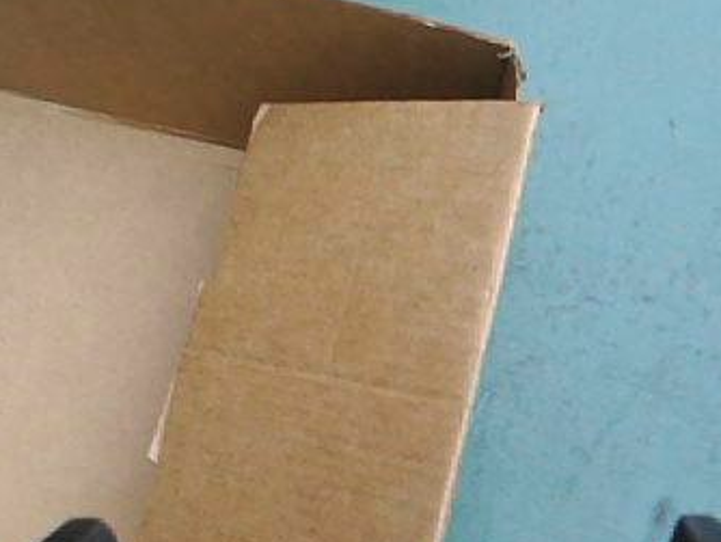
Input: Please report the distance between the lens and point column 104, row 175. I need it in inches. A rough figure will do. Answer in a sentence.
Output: Seen from the camera, point column 104, row 175 lies at a depth of 15 inches.
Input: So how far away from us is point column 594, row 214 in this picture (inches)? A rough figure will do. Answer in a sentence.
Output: In this image, the depth of point column 594, row 214 is roughly 16 inches.
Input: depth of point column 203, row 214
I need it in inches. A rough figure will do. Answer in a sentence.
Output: The range from the camera to point column 203, row 214 is 15 inches.
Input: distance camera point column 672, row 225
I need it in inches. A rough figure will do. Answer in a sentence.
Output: Seen from the camera, point column 672, row 225 lies at a depth of 15 inches.
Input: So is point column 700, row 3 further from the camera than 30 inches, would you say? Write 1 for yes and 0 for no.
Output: 0
